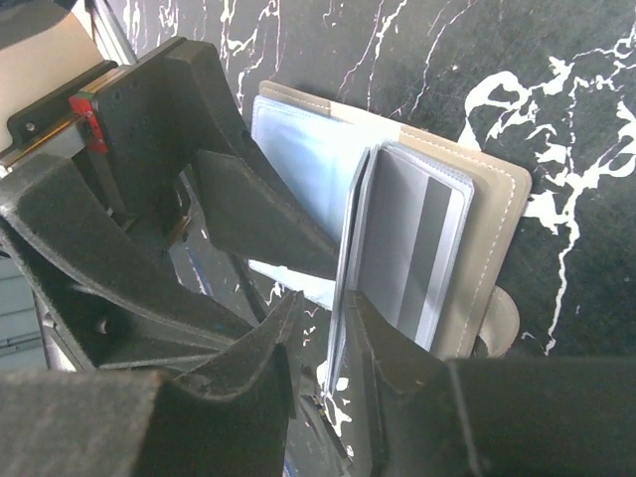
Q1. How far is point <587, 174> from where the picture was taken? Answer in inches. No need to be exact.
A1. About 5 inches.

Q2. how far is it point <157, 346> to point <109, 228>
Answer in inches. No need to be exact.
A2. About 2 inches.

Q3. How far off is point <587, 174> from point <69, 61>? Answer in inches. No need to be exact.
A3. About 6 inches.

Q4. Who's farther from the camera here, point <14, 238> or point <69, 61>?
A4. Point <69, 61>.

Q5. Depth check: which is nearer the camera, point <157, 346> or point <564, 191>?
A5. Point <564, 191>.

